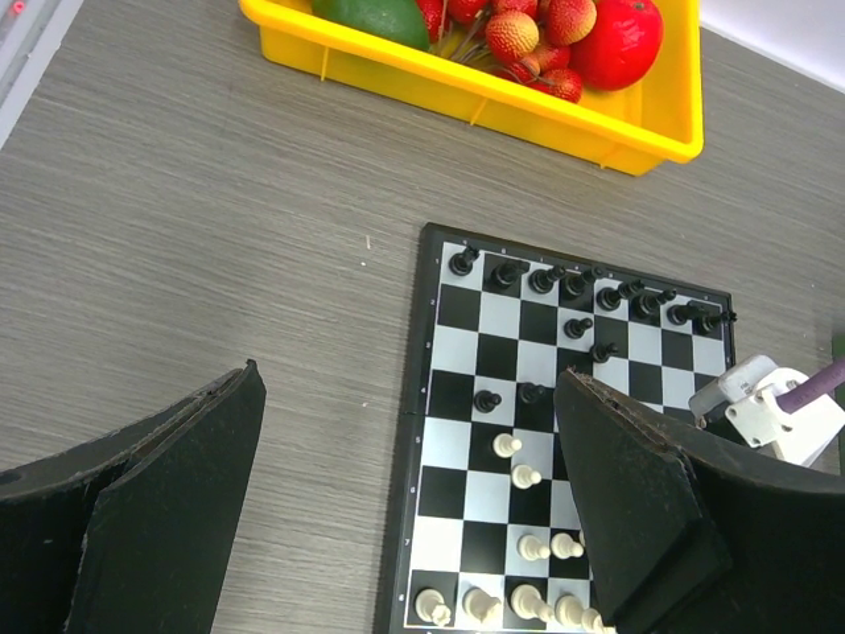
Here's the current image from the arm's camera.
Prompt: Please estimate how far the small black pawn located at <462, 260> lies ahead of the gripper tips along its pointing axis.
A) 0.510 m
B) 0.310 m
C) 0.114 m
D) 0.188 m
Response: D) 0.188 m

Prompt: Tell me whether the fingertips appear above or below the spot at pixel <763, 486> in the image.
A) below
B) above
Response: B) above

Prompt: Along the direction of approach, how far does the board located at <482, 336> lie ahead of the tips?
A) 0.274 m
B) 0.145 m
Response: B) 0.145 m

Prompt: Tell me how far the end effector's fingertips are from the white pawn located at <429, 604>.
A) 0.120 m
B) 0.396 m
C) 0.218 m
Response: C) 0.218 m

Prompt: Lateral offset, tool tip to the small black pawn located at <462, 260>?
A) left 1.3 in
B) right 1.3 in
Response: B) right 1.3 in

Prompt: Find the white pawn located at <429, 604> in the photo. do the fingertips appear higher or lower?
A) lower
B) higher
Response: B) higher

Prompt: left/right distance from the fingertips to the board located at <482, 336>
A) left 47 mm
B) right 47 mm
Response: B) right 47 mm

